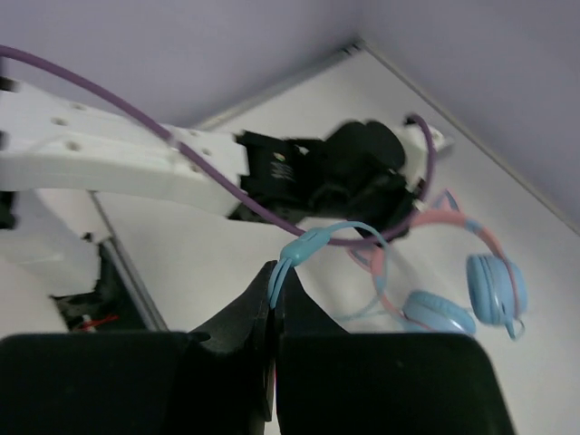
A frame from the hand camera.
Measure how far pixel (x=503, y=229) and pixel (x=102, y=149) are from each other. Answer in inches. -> Approx. 26.6 in
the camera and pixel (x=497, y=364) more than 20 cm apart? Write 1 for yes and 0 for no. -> 1
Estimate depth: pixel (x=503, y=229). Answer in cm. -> Approx. 66.4 cm
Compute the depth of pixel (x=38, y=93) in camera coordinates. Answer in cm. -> Approx. 24.3 cm
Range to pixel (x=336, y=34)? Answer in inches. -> Approx. 34.0 in
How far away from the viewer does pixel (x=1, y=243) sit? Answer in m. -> Approx. 0.322 m
